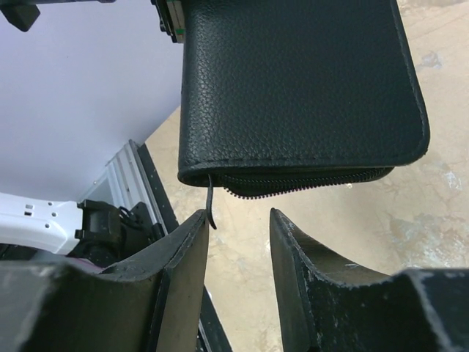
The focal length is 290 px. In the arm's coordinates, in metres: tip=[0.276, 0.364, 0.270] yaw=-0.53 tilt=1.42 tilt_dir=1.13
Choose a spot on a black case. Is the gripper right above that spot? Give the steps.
Black case: at (302, 94)
Going straight down, the gripper lands at: (237, 215)
Offset right in the image: about 0.050 m
Offset up in the image: about 0.033 m
Image right, in the arm's axes = (cos(yaw), sin(yaw)) = (cos(-0.53), sin(-0.53)) = (0.863, -0.506)
Image up, in the arm's axes = (-sin(yaw), cos(yaw)) = (0.506, 0.863)
Move = offset right * image right + offset up * image up = 0.050 * (0.863, -0.506) + 0.033 * (0.506, 0.863) = (0.060, 0.003) m
New position = tip + move = (0.276, 0.364) + (0.060, 0.003) = (0.336, 0.367) m
Distance to move = sqrt(0.060^2 + 0.003^2) = 0.060 m
Lined up (within 0.02 m)? 0.060 >= 0.02, so no
